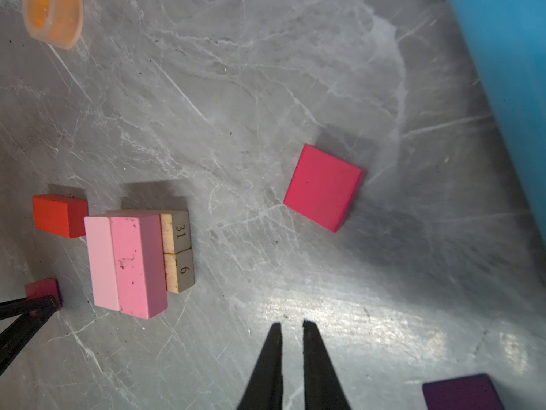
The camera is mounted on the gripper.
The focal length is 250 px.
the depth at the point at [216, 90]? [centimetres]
It's about 15.4 centimetres away.
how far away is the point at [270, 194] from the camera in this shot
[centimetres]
I'd say 14.4 centimetres.
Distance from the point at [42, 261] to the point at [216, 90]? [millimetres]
It's about 280 millimetres.
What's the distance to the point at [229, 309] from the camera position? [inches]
That's 6.7 inches.
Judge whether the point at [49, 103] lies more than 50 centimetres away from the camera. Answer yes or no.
no
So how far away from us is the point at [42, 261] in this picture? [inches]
About 11.4 inches.
